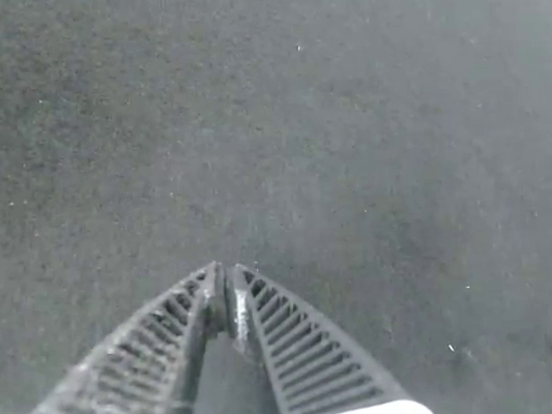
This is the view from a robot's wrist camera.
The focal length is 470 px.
[request] the camera and the table at <352, 97> less than 50 cm apart? (Y/N)
[reply] Y
[request] Find the distance between the spot at <531, 291> and the camera. Answer in cm. No need to be exact. Number only.
[reply] 20
[request] Say which is nearer to the lens: the spot at <251, 322> or the spot at <356, 405>.
[reply] spot at <356, 405>
